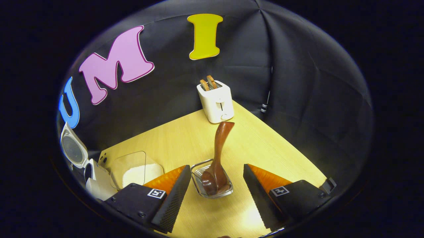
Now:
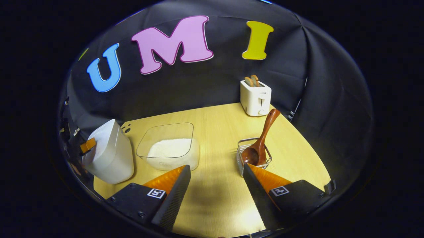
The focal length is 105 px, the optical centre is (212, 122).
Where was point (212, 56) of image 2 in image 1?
[153, 67]
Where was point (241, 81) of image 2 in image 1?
[198, 85]
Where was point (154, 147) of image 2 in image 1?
[125, 176]
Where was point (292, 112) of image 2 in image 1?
[264, 105]
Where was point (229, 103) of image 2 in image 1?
[191, 112]
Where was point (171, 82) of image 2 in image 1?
[124, 105]
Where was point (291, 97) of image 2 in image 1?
[259, 89]
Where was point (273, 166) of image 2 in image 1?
hidden
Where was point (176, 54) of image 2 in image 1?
[116, 75]
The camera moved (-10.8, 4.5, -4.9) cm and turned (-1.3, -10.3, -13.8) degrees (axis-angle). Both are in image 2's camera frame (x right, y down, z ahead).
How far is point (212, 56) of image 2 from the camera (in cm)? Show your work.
Match in image 1: (153, 67)
Lens distortion: too large to triangulate
Depth by eye ≈ 40.4 cm
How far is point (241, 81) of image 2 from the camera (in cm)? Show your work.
Match in image 1: (198, 85)
Lens distortion: too large to triangulate
Depth by eye ≈ 56.0 cm
